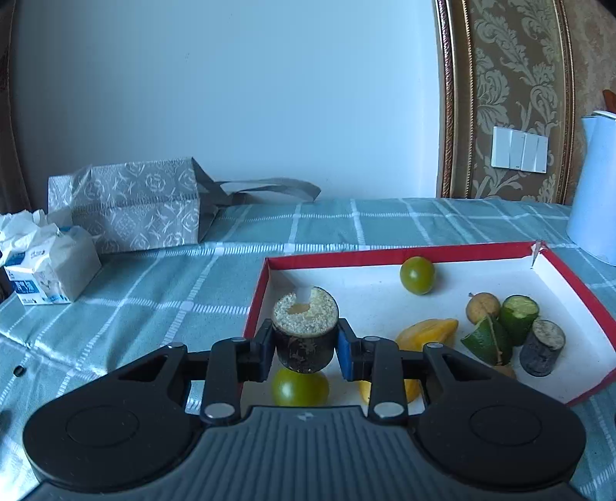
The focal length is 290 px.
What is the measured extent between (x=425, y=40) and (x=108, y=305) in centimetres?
69.3

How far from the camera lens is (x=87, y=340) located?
0.719ft

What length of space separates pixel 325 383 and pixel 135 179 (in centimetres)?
35.1

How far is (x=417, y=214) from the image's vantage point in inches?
16.57

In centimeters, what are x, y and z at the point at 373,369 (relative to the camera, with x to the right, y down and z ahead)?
(2.1, 3.4, 8.0)

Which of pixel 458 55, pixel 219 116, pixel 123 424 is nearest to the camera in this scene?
pixel 123 424

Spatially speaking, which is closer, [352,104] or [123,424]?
[123,424]

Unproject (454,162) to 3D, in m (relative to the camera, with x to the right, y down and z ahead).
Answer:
(0.296, -0.187, 0.497)

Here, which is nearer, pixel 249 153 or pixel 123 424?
pixel 123 424

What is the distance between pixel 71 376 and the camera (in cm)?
17.8

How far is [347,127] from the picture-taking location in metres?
0.561

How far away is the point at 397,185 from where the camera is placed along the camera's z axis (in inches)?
24.12

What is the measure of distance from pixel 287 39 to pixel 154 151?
15.95 inches

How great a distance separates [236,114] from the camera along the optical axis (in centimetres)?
56.0

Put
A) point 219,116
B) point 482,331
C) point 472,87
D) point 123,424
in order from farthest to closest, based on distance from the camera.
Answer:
1. point 219,116
2. point 472,87
3. point 482,331
4. point 123,424

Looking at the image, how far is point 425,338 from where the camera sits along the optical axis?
17.5 cm

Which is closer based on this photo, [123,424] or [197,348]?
[123,424]

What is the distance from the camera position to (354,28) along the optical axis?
44.8 centimetres

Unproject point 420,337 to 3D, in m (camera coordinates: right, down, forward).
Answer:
(0.078, 0.054, 0.177)

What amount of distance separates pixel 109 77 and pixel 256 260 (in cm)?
66.1

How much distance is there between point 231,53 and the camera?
492 millimetres

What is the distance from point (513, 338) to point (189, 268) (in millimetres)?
341

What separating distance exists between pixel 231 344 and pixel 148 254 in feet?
1.095
